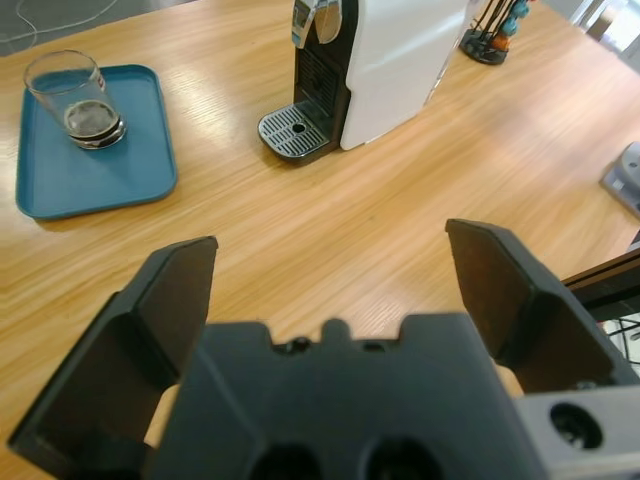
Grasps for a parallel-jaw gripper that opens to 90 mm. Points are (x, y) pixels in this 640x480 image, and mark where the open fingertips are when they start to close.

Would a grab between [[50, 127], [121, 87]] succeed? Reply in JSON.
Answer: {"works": false, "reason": "off_balance"}

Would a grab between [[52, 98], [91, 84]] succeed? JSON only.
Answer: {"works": false, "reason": "too_narrow"}

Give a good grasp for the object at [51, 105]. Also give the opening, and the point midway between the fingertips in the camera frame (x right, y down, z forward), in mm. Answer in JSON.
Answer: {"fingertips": [[29, 101], [105, 69]], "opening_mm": 90, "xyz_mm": [-302, -204, 336]}

